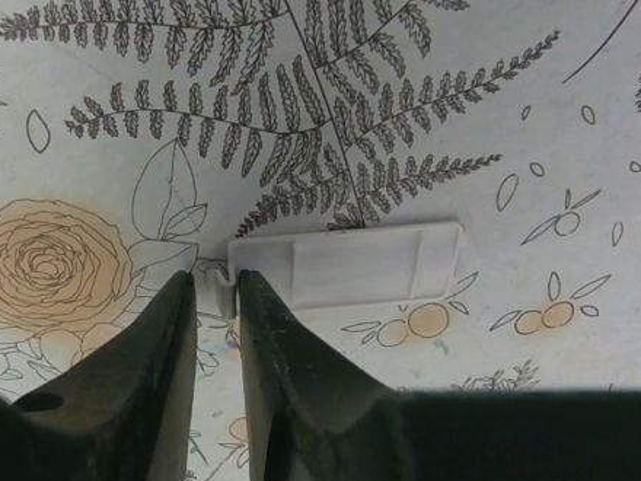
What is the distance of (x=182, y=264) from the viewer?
0.146 metres

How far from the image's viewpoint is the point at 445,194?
15.1 cm

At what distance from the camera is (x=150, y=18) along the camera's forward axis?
11.1 centimetres

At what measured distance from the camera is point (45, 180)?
125 mm

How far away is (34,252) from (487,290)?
11.4 centimetres

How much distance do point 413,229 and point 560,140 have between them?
0.123 ft

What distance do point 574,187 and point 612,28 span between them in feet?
0.125

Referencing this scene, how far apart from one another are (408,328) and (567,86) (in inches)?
2.82

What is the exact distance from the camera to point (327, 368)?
88 mm

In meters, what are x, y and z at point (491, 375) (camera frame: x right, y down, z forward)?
(0.048, 0.039, 0.194)

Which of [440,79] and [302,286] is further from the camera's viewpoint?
[302,286]

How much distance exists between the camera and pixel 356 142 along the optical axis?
0.137 metres

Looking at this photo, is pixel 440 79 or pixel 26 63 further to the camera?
pixel 440 79

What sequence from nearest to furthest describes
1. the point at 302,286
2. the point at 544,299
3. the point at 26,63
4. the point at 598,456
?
1. the point at 598,456
2. the point at 26,63
3. the point at 302,286
4. the point at 544,299

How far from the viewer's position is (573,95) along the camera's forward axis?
14.2 centimetres

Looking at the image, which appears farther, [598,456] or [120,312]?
[120,312]

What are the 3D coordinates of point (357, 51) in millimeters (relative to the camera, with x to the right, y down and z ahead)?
(7, -37, 125)

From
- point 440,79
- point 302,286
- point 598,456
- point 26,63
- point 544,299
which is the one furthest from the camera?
point 544,299

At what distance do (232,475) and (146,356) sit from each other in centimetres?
12.5

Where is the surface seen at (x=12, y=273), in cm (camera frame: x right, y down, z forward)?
(-7.1, 0.8, 13.7)

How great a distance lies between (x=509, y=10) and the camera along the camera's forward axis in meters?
0.127

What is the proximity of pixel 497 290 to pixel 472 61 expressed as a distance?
0.066 metres

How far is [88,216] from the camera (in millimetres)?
133
